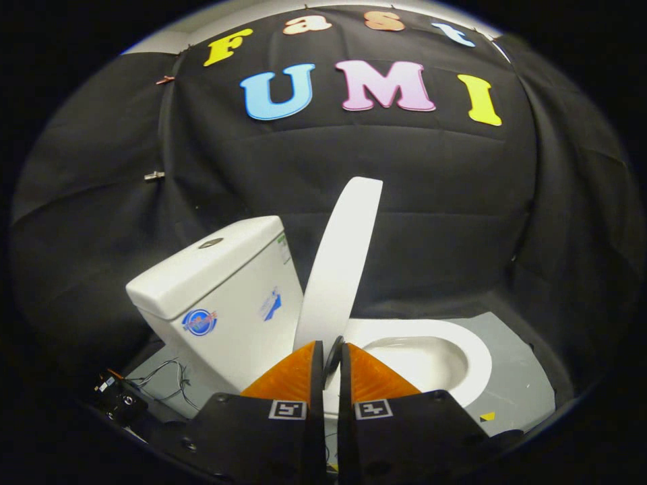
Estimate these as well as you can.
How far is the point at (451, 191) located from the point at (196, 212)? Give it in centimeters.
roughly 116.9cm

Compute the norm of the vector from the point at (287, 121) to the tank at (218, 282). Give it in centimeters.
roughly 76.4cm

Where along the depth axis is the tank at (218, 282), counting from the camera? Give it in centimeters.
roughly 27.4cm

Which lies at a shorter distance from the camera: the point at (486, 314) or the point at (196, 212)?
the point at (486, 314)

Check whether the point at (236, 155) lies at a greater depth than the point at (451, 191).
yes

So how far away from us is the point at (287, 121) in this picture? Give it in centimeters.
roughly 73.8cm

